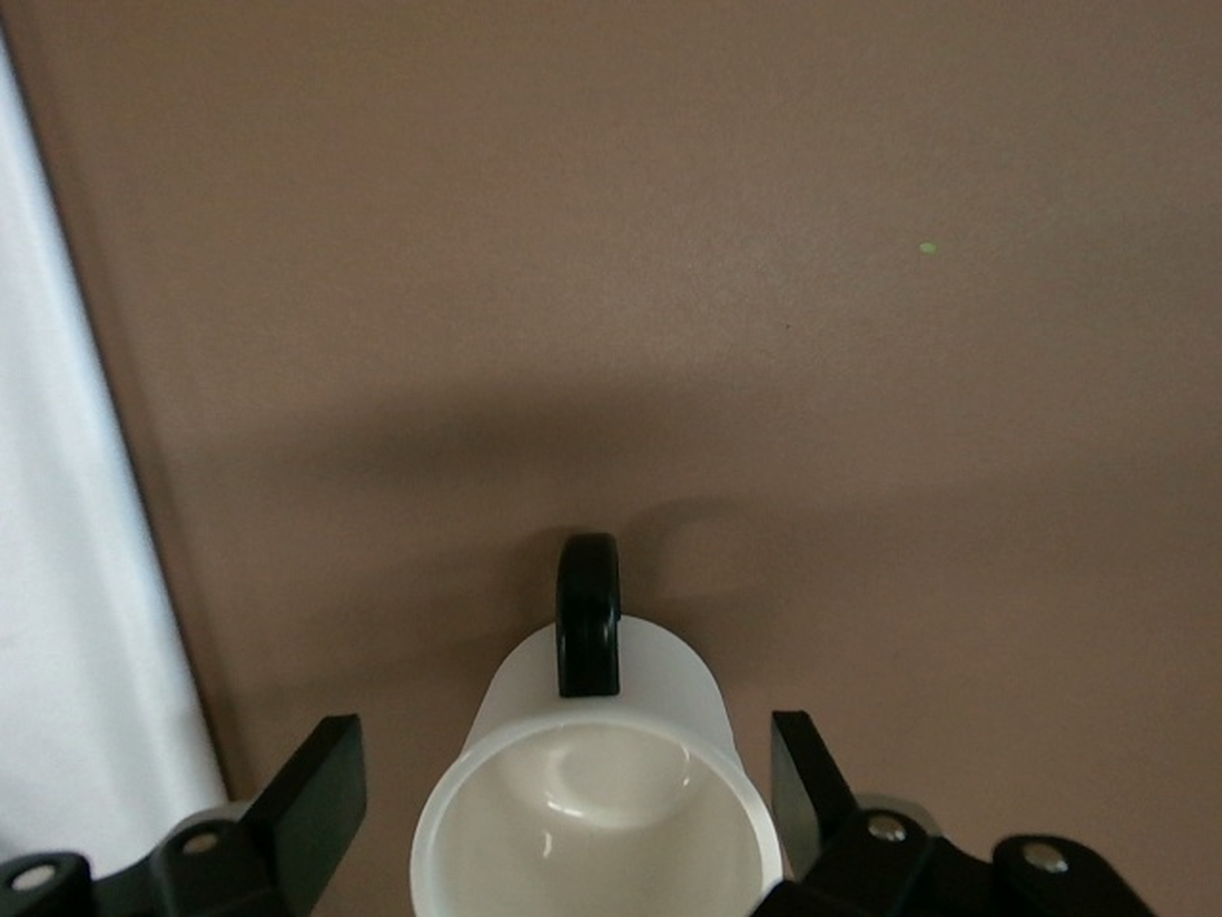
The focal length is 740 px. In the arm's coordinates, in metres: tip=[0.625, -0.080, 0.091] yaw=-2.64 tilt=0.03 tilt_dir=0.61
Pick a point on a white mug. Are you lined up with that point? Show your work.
White mug: at (592, 807)
Going straight down, the gripper lands at: (577, 673)
Offset right in the image: about -0.001 m
Offset up in the image: about -0.081 m
Image right, in the arm's axes = (cos(yaw), sin(yaw)) = (cos(-2.64), sin(-2.64)) = (-0.877, -0.481)
Image up, in the arm's axes = (-sin(yaw), cos(yaw)) = (0.481, -0.877)
Move = offset right * image right + offset up * image up = -0.001 * (-0.877, -0.481) + (-0.081) * (0.481, -0.877) = (-0.038, 0.072) m
Goal = tip + move = (0.625, -0.080) + (-0.038, 0.072) = (0.587, -0.008) m
Distance to move = sqrt((-0.038)^2 + 0.072^2) = 0.081 m
Lined up (within 0.02 m)? 0.081 >= 0.02, so no
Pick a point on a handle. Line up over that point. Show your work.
Handle: at (587, 577)
Going straight down, the gripper lands at: (577, 673)
Offset right in the image: about 0.002 m
Offset up in the image: about 0.025 m
Image right, in the arm's axes = (cos(yaw), sin(yaw)) = (cos(-2.64), sin(-2.64)) = (-0.877, -0.481)
Image up, in the arm's axes = (-sin(yaw), cos(yaw)) = (0.481, -0.877)
Move = offset right * image right + offset up * image up = 0.002 * (-0.877, -0.481) + 0.025 * (0.481, -0.877) = (0.010, -0.023) m
Goal = tip + move = (0.625, -0.080) + (0.010, -0.023) = (0.635, -0.103) m
Distance to move = sqrt(0.010^2 + (-0.023)^2) = 0.025 m
Lined up before the move (within 0.02 m)? 0.025 >= 0.02, so no
